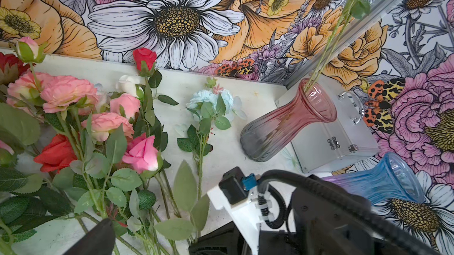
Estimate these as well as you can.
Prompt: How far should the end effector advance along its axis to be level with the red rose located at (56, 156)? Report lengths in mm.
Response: 172 millimeters

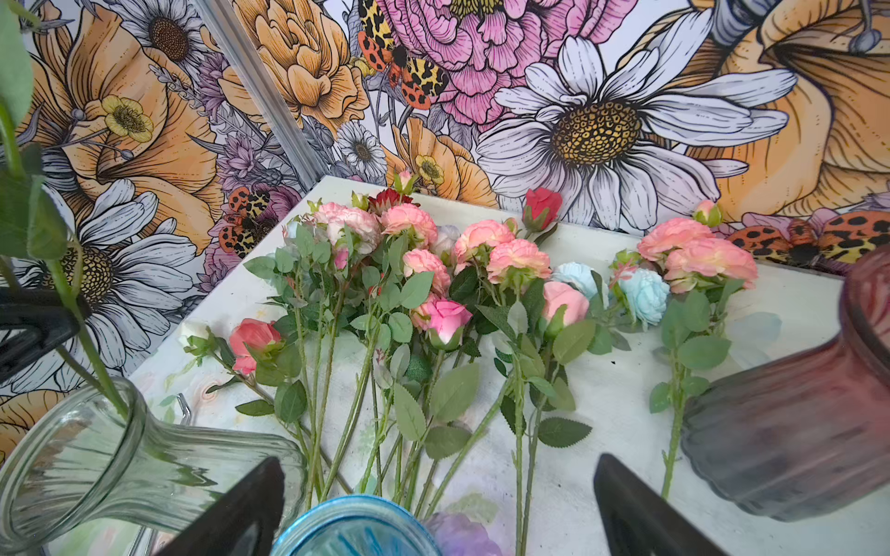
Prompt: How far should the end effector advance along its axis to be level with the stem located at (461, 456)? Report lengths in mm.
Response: 166 millimeters

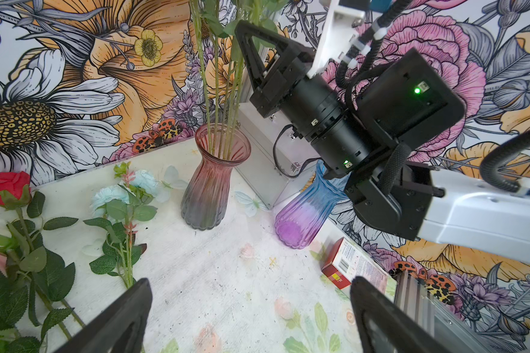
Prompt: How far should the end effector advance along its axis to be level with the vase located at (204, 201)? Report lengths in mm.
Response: 281 millimeters

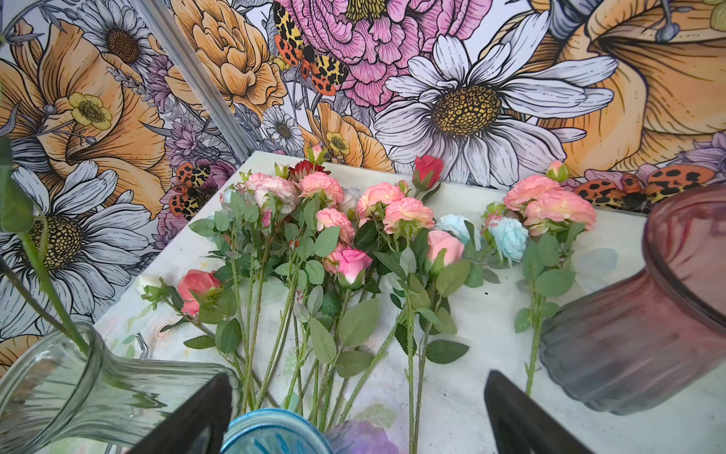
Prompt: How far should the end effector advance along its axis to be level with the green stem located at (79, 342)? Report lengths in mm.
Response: 88 millimeters

